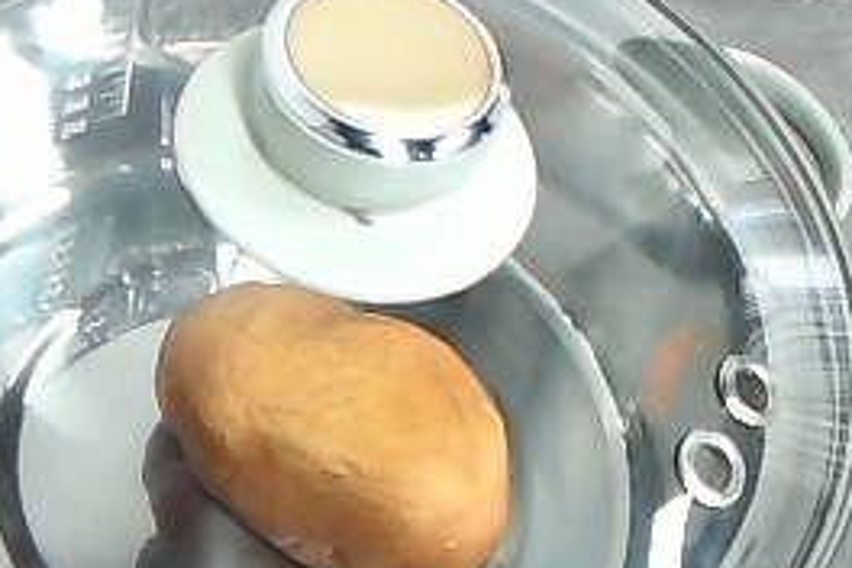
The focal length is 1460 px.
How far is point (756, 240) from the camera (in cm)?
36.3
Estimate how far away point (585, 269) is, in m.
0.417
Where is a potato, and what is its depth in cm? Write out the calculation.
Position in the image: (340, 430)
Opposite edges: (158, 364), (508, 504)
Apparent span = √((508 - 158)² + (504 - 364)²) = 377 px
Actual span ≈ 8.9 cm
Depth = focal length × actual span / apparent span = 1460 × 8.9 / 377 = 34.5 cm
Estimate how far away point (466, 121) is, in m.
0.268
